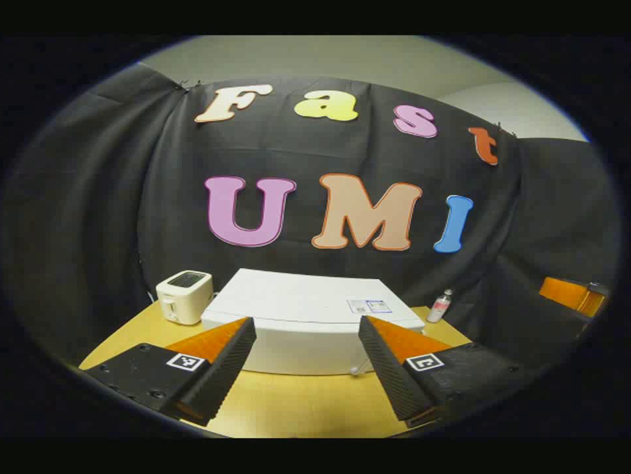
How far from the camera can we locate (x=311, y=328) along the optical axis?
31.7cm

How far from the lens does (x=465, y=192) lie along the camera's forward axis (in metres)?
0.624

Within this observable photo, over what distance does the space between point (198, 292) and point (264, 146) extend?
1.933ft

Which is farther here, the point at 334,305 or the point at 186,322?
the point at 186,322

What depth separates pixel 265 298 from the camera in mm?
400

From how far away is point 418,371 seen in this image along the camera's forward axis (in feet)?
0.211

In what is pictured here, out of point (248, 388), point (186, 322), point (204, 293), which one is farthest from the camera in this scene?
point (204, 293)

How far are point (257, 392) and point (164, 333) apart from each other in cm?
35.2

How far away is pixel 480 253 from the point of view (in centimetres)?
62.9

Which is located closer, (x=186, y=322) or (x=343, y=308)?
(x=343, y=308)

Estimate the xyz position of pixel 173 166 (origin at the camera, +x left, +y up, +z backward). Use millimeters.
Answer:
(552, 316, -645)

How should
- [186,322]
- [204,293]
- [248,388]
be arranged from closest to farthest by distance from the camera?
[248,388] → [186,322] → [204,293]

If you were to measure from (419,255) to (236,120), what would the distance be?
0.887 meters

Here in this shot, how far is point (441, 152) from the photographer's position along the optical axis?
0.628m

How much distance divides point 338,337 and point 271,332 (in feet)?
0.374

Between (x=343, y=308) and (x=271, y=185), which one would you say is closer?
(x=343, y=308)

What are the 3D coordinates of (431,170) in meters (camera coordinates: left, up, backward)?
(-0.425, 0.274, -0.649)

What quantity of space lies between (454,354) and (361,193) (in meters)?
0.650

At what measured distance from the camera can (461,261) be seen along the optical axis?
0.653 meters

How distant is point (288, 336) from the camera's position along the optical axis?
0.308 metres

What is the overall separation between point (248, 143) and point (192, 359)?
0.753 m

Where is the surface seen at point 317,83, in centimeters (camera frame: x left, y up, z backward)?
(-1.5, 69.0, -62.3)

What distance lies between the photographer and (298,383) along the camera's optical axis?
0.369m
